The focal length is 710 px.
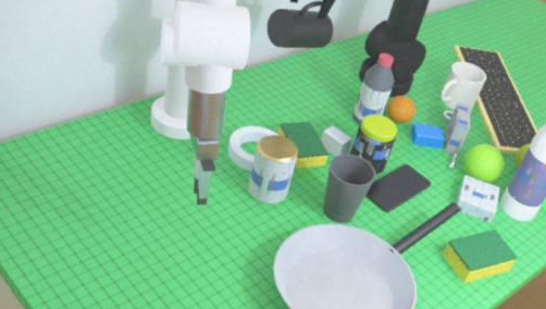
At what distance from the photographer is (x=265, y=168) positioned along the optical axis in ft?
4.135

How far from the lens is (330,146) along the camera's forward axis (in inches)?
57.31

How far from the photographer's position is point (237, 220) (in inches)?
49.98

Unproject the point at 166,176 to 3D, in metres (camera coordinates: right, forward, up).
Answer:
(-0.193, 1.323, -0.041)

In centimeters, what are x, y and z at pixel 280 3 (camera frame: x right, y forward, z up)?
(1.7, 163.1, 34.1)

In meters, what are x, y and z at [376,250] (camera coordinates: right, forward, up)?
(0.182, 1.233, -0.169)

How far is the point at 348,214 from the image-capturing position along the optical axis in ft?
4.248

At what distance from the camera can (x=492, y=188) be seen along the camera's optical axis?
1.423 meters

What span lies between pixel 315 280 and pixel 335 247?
84 millimetres

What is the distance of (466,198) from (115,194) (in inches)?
26.21

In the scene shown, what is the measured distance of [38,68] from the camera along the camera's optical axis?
131.0 centimetres

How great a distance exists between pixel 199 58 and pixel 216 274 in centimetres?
39.6

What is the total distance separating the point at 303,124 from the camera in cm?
146.6

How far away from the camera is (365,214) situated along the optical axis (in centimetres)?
134.0

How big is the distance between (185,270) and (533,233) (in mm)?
700

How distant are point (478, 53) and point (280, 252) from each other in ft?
3.232

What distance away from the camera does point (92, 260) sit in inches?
45.13
